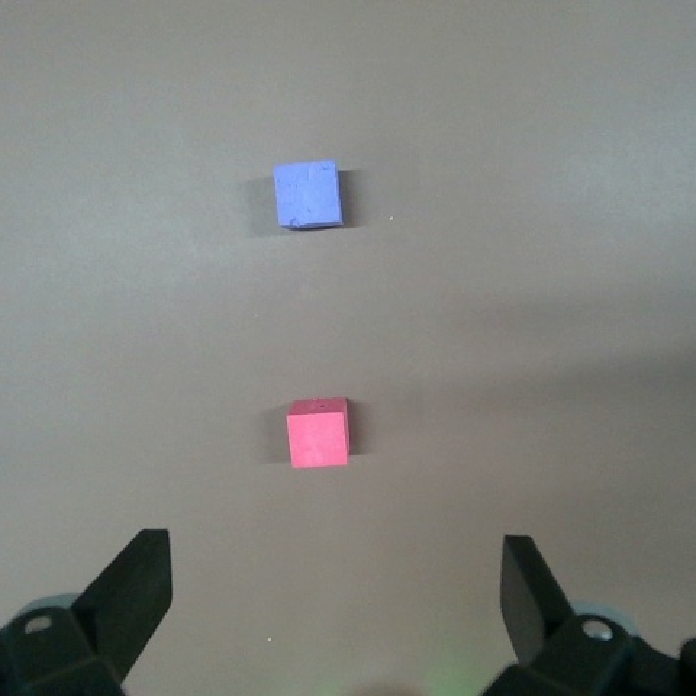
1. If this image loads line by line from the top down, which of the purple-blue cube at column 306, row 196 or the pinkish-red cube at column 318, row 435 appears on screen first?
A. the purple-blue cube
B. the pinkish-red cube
A.
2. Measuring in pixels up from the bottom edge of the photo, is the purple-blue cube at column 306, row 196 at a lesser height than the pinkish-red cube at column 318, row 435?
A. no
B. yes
A.
